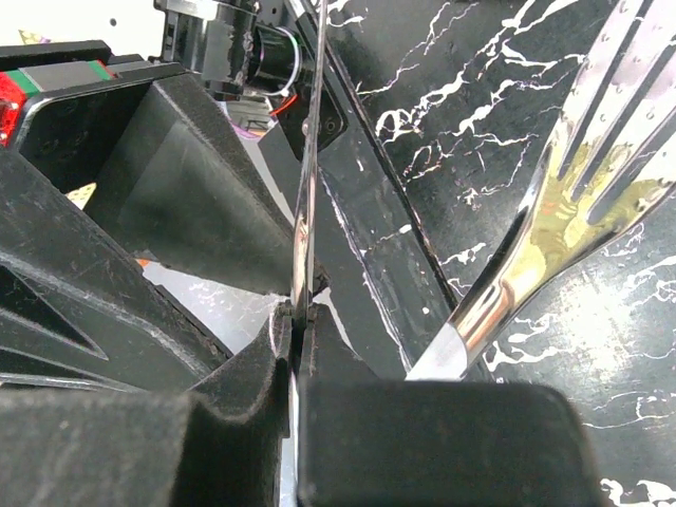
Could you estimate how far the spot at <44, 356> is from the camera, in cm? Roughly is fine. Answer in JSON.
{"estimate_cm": 11}

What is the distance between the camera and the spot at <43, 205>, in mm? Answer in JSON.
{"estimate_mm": 89}

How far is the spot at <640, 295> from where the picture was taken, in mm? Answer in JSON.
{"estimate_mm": 322}

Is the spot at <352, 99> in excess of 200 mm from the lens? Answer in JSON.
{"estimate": true}

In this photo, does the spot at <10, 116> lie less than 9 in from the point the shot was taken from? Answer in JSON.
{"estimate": true}

